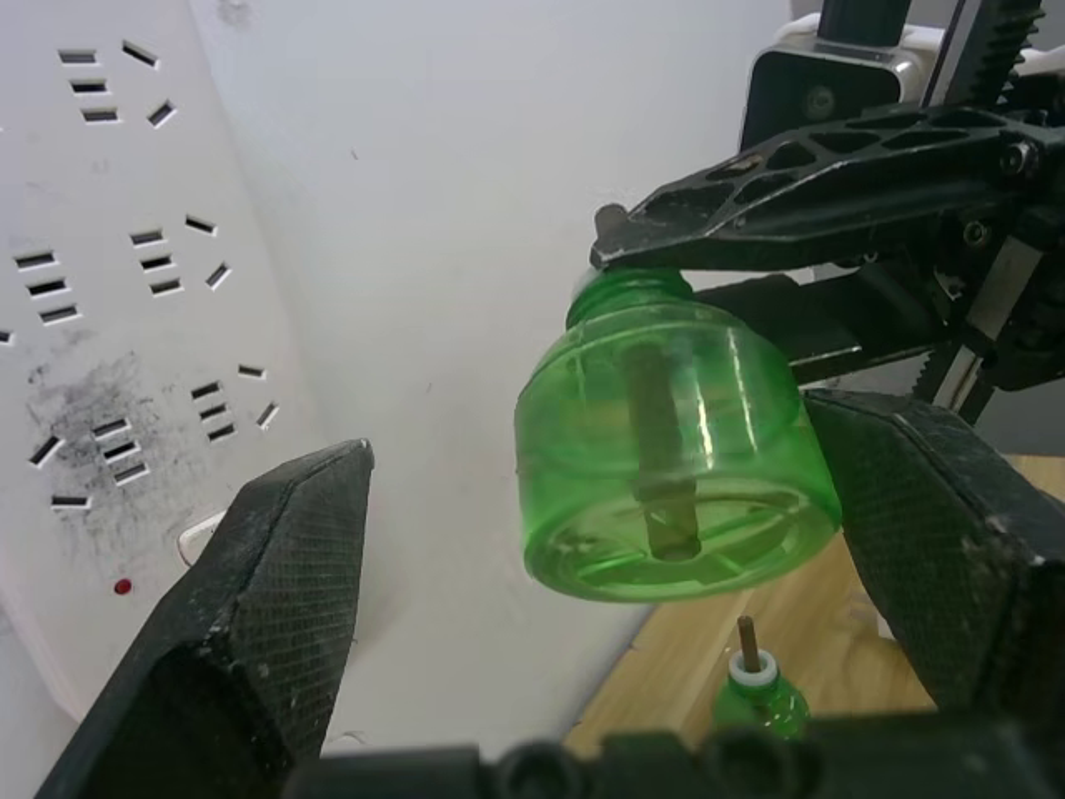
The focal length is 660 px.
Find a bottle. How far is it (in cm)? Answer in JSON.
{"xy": [674, 481], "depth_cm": 8.4}
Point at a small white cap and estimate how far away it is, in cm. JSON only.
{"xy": [762, 678], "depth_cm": 31.3}
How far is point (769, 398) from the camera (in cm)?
9.1
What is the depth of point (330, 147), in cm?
23.4
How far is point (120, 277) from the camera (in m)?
0.161
